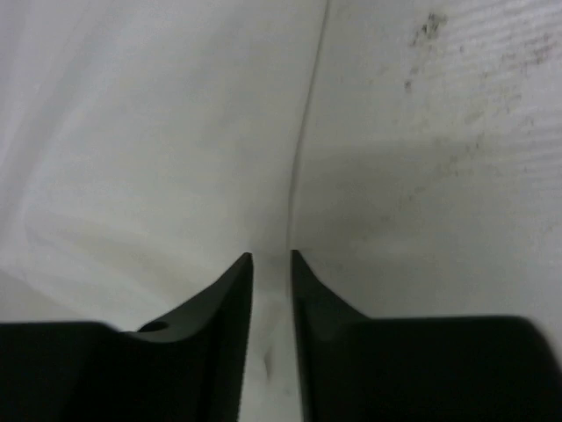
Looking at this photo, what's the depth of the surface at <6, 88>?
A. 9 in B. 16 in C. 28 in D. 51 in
A.
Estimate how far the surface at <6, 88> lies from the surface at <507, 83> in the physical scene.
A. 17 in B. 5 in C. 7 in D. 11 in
D.
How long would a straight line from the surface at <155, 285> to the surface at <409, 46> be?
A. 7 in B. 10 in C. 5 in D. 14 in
A.
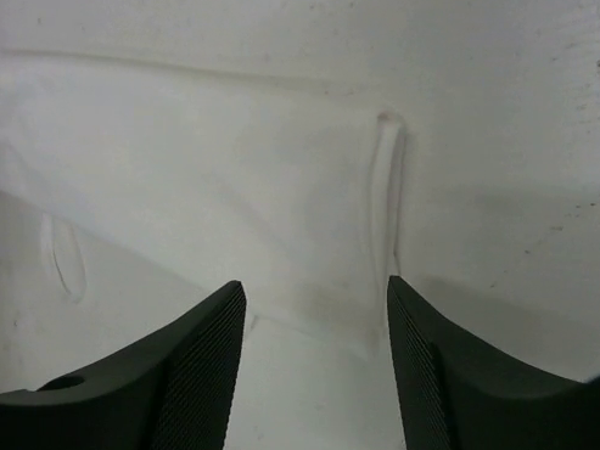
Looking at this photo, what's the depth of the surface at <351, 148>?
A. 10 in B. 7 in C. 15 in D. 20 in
B.
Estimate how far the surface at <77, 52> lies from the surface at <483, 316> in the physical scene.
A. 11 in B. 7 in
A.
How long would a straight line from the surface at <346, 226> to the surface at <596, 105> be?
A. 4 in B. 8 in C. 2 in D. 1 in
A.
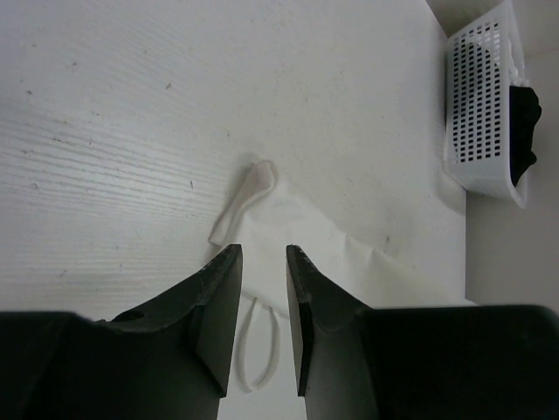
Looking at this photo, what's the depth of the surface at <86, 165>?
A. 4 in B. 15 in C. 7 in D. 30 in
C.
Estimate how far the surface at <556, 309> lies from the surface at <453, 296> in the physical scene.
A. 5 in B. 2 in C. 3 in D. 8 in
D.
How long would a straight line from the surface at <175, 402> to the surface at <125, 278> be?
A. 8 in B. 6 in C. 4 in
B.
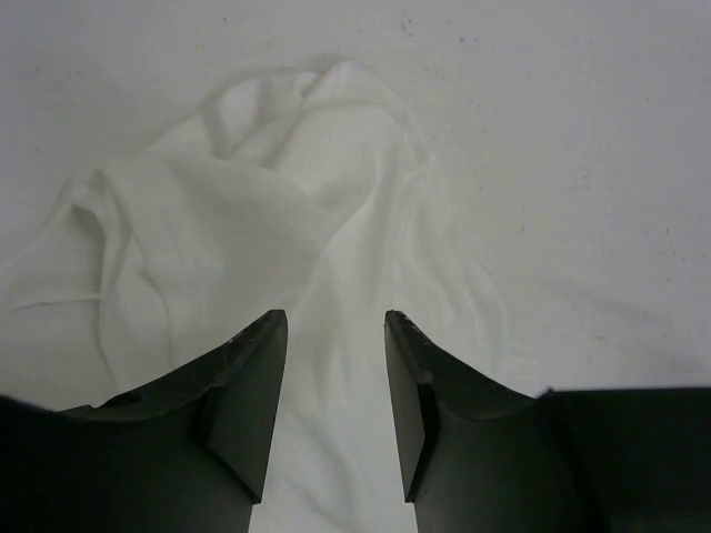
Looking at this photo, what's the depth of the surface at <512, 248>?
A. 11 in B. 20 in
A.
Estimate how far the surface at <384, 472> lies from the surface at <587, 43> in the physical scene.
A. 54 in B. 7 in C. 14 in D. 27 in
C.
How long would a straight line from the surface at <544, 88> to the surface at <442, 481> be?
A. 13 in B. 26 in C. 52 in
A.
